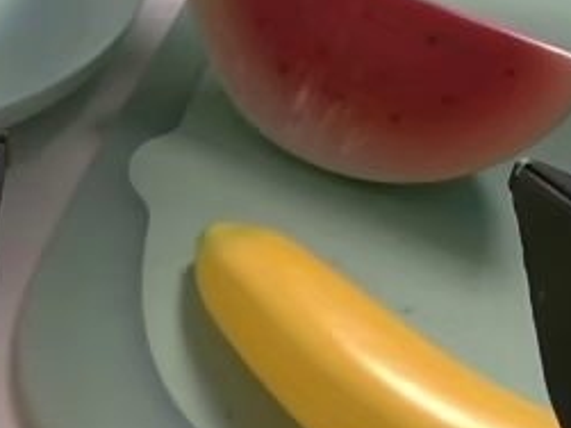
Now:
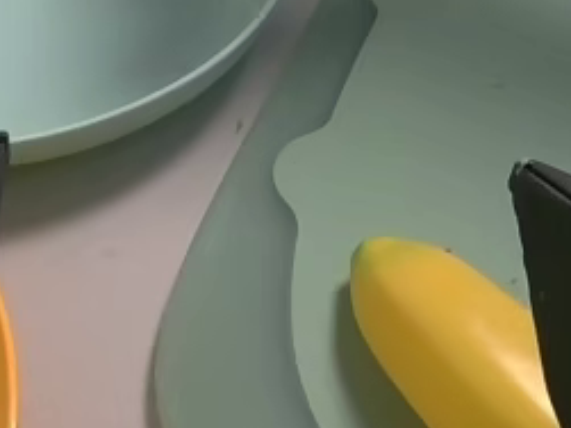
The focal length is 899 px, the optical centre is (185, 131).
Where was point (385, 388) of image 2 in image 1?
[224, 352]
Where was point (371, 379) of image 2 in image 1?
[212, 344]
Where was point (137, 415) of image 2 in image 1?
[1, 380]
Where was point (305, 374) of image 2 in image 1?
[155, 342]
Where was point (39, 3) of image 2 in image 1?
out of view
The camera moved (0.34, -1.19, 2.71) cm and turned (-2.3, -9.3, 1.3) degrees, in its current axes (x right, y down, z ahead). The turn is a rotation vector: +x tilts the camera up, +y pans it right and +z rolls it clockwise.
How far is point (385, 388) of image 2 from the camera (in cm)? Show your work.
Match in image 1: (224, 352)
Lens distortion: small
With the camera's turn undone = (224, 352) rotated by (2.3, 9.3, -1.3) degrees = (376, 316)
Shift in y = 316 - 388 = -72 px
Pixels from centre = 316 - 131 = 185 px
Depth = (focal length * move down - pixels from centre * move ahead) / shift = (899 * (-1.19) - 185 * 2.71) / (-72) = (-1069.81 - 501.35) / (-72) = -1571.16 / (-72) = 21.8 cm
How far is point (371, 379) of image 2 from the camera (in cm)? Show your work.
Match in image 1: (212, 344)
Lens distortion: small
With the camera's turn undone = (212, 344) rotated by (2.3, 9.3, -1.3) degrees = (364, 307)
Shift in y = 307 - 379 = -72 px
Pixels from centre = 307 - 131 = 176 px
Depth = (focal length * move down - pixels from centre * move ahead) / shift = (899 * (-1.19) - 176 * 2.71) / (-72) = (-1069.81 - 476.96) / (-72) = -1546.77 / (-72) = 21.5 cm
